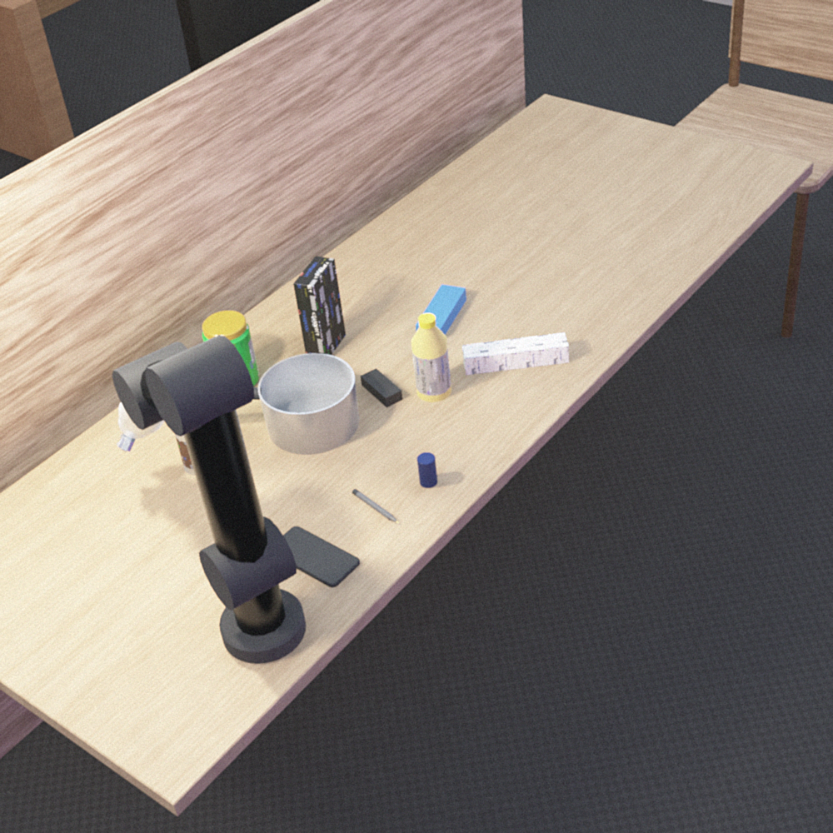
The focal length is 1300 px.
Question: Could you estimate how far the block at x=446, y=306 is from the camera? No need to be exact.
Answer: About 2.5 metres.

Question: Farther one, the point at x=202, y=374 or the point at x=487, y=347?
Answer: The point at x=487, y=347.

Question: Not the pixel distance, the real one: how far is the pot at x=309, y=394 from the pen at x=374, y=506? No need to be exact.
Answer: About 0.3 metres.

